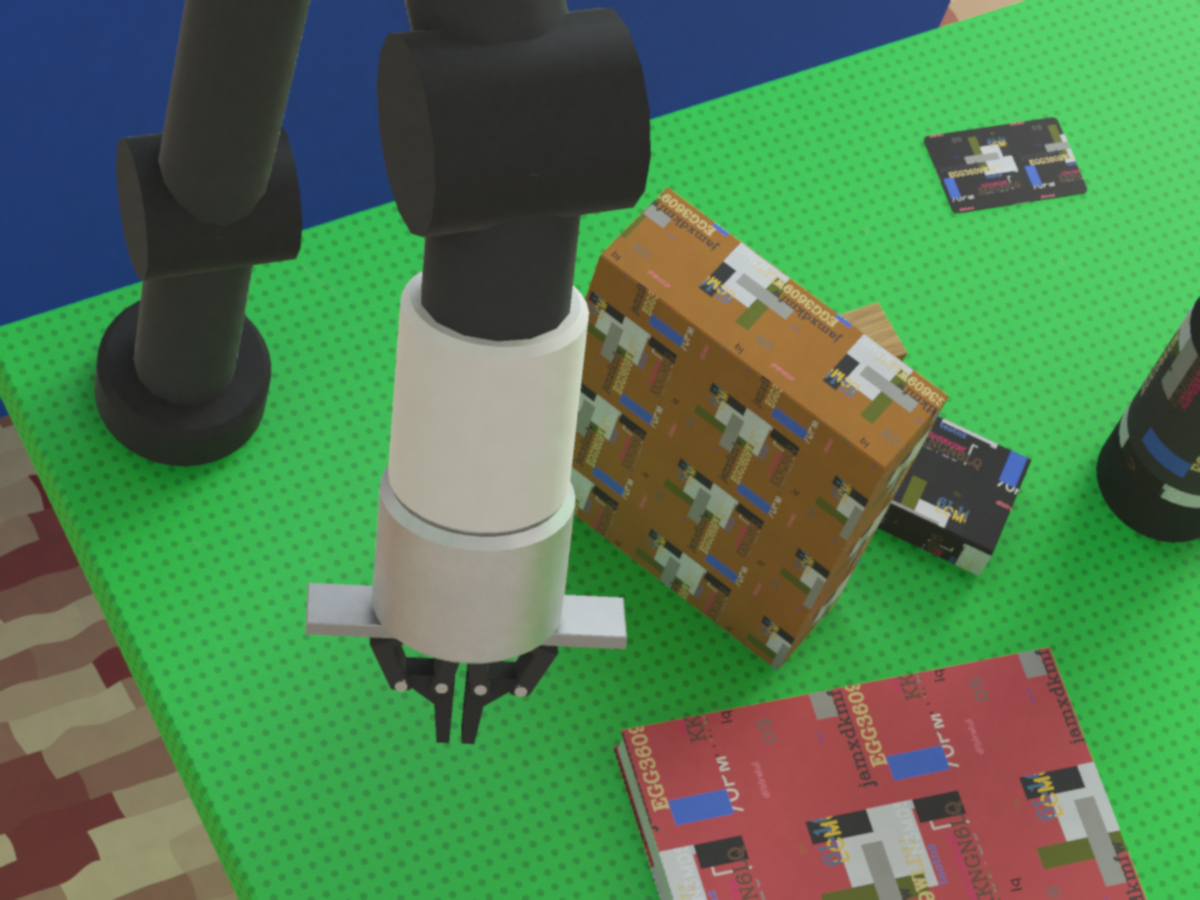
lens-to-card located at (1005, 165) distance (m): 1.8
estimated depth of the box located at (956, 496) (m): 1.7
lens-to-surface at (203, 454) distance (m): 1.6
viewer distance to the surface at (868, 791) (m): 1.6
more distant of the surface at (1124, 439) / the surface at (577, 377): surface at (1124, 439)
